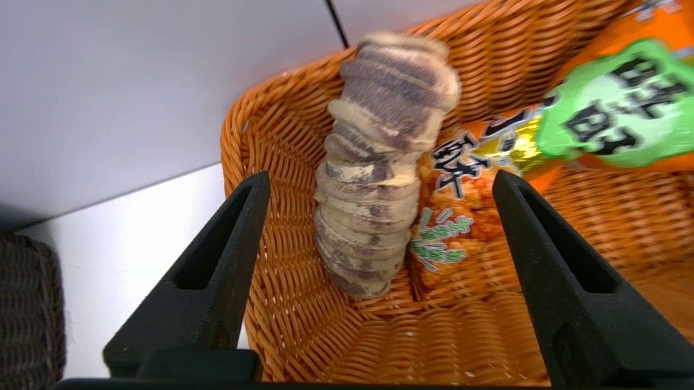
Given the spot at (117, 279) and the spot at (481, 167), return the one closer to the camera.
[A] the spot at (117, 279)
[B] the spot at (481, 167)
[B]
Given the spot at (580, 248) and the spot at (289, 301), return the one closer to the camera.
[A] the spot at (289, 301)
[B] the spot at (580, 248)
[B]
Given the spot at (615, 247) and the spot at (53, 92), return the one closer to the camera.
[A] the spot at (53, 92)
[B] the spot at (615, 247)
[A]
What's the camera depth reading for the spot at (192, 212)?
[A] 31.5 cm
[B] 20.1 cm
[A]
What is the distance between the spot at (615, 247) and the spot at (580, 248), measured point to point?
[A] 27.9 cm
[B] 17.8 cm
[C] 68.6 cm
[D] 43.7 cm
[B]
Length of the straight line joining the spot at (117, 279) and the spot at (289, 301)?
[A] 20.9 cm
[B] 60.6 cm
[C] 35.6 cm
[A]
